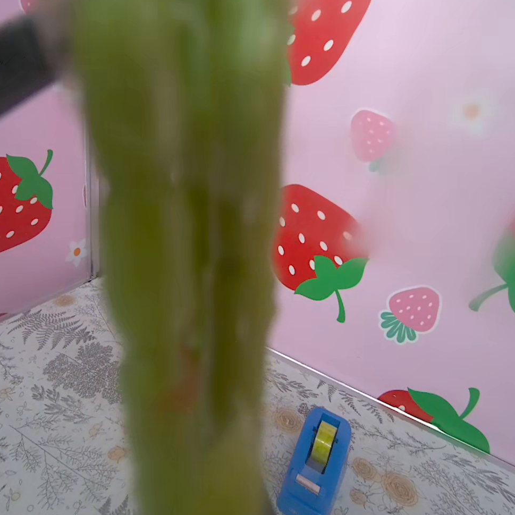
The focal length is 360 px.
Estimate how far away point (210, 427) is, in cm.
6.6
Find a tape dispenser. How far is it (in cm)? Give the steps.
Pixel: (316, 474)
Edge pixels: (290, 461), (340, 478)
Size in the image = sqrt((340 - 290)^2 + (478 - 461)^2) = 53 px
Physical size: about 5.7 cm
Depth = focal length * physical size / size in the image = 360 * 5.7 / 53 = 38.7 cm
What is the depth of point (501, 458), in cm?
50.3
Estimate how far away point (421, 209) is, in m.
0.49
